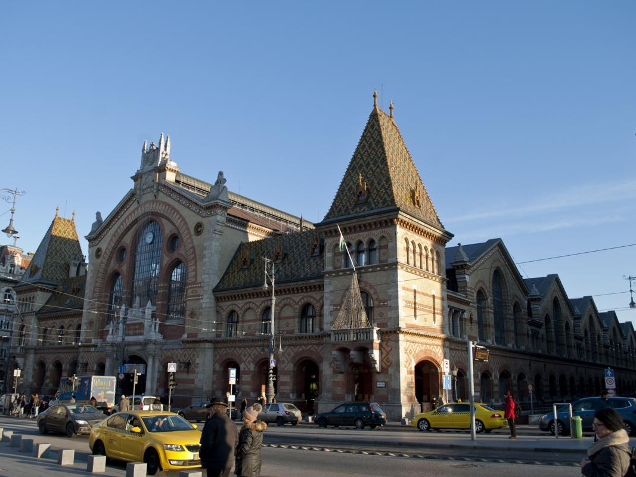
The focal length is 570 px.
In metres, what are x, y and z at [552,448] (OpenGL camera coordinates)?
(7.69, -6.88, -18.81)

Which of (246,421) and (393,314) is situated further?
(393,314)

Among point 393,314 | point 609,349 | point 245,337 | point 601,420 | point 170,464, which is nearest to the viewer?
point 601,420

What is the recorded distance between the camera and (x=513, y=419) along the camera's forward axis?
2312 cm

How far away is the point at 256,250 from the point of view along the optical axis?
154 feet

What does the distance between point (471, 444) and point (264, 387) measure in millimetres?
22707

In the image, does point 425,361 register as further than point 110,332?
No

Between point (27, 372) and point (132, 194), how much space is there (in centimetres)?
2546

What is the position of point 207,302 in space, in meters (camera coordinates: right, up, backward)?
(-8.87, -5.15, -45.70)

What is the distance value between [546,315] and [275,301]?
30.9 m

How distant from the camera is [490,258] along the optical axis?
48.8 metres

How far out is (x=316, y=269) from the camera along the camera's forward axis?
4069cm

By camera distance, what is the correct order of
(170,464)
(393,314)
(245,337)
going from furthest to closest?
(245,337), (393,314), (170,464)

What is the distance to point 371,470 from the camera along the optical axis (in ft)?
48.9

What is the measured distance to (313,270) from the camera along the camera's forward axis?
40718 millimetres

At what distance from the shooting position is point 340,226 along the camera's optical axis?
37867 millimetres

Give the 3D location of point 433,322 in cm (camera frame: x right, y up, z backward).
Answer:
(765, -554, -3782)

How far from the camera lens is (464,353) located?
136 ft

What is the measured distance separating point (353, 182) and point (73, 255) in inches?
1765

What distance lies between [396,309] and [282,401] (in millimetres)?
11359

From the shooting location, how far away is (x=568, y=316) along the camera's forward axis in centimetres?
6356

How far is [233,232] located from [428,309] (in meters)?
19.2

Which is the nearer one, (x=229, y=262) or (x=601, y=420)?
(x=601, y=420)
